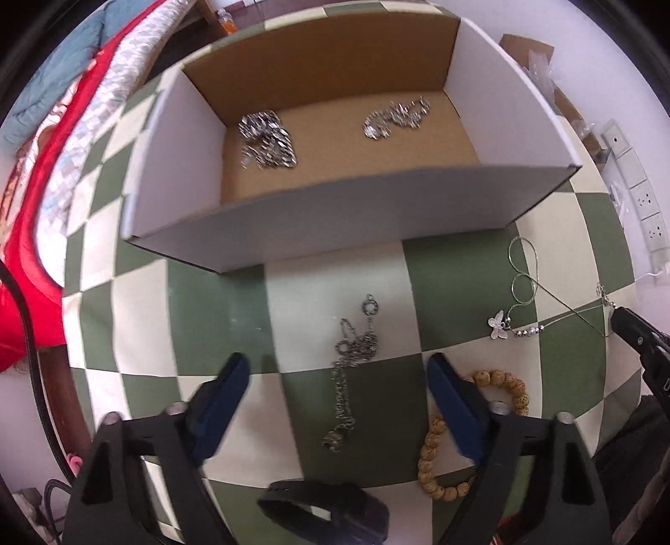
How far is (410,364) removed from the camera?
0.12 meters

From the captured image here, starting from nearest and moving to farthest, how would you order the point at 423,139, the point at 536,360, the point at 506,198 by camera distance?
the point at 506,198 < the point at 536,360 < the point at 423,139

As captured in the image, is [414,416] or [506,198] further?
[414,416]

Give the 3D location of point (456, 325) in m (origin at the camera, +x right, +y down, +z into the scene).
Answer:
(0.061, 0.021, 0.120)

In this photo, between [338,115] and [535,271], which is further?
[338,115]

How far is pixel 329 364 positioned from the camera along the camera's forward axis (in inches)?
4.93

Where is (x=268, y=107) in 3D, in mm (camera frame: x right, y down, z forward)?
(-48, -123, 143)

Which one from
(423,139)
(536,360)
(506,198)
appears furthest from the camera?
(423,139)

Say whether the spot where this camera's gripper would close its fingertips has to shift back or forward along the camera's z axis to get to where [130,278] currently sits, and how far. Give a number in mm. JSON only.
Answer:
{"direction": "forward", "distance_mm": 19}

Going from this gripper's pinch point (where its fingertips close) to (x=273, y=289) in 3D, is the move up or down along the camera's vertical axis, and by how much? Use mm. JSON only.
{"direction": "up", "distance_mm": 32}

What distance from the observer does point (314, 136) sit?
0.14 metres

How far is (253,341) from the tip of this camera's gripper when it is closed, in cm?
4.4

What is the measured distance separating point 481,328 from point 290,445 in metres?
0.12

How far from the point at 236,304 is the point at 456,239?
12.5 centimetres

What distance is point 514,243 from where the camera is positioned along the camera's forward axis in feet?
0.40

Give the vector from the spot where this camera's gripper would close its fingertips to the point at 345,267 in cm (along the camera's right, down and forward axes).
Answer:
(0.5, -4.3, 0.0)

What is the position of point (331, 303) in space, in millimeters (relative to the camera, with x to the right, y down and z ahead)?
(-3, 10, 129)

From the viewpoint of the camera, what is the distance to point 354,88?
0.14 metres

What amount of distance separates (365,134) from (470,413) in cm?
15.4

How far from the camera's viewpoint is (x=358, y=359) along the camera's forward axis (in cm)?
12.4

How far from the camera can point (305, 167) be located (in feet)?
0.46

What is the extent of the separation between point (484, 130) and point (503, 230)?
60mm

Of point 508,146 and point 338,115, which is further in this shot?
point 338,115

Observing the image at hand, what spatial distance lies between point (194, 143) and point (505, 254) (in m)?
0.19

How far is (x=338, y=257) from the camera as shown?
0.432ft

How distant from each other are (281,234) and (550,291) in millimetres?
151

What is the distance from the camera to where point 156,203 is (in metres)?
0.09
